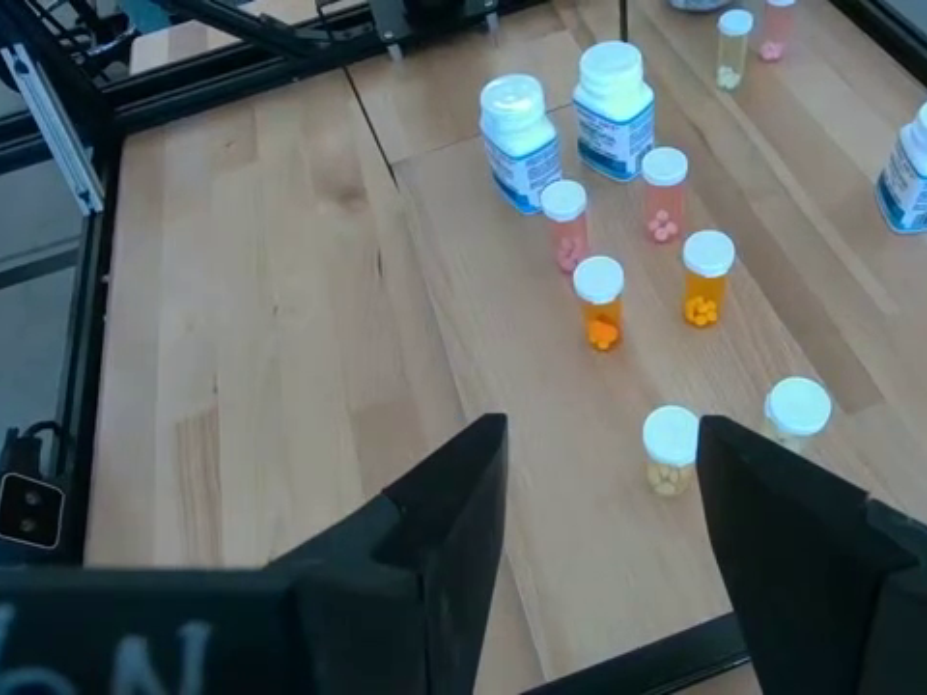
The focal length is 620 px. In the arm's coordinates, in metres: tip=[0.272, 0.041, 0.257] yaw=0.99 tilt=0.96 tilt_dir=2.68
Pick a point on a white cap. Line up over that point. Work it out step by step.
White cap: at (798, 402)
Going straight down, the gripper lands at: (650, 644)
Offset right in the picture ≈ 0.078 m
Offset up in the picture ≈ 0.091 m
Picture right, in the arm's axes = (cos(yaw), sin(yaw)) = (cos(0.99), sin(0.99)) = (0.549, 0.836)
Picture up, in the arm's axes = (-sin(yaw), cos(yaw)) = (-0.836, 0.549)
Move = offset right · picture right + offset up · picture up = 0.078 · (0.549, 0.836) + 0.091 · (-0.836, 0.549) = (-0.033, 0.115) m
Goal = tip + move = (0.272, 0.041) + (-0.033, 0.115) = (0.239, 0.156) m
Distance to move = √((-0.033)² + 0.115²) = 0.120 m
Lined up before moving (within 0.02 m)? 0.120 ≥ 0.02, so no
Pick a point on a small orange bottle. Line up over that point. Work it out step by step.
Small orange bottle: at (707, 248)
Going straight down, the gripper lands at: (650, 644)
Offset right in the picture ≈ 0.050 m
Offset up in the picture ≈ 0.184 m
Picture right, in the arm's axes = (cos(yaw), sin(yaw)) = (cos(0.99), sin(0.99)) = (0.549, 0.836)
Picture up, in the arm's axes = (-sin(yaw), cos(yaw)) = (-0.836, 0.549)
Move = offset right · picture right + offset up · picture up = 0.050 · (0.549, 0.836) + 0.184 · (-0.836, 0.549) = (-0.126, 0.143) m
Goal = tip + move = (0.272, 0.041) + (-0.126, 0.143) = (0.146, 0.184) m
Distance to move = √((-0.126)² + 0.143²) = 0.191 m
Lined up before moving (within 0.02 m)? 0.191 ≥ 0.02, so no
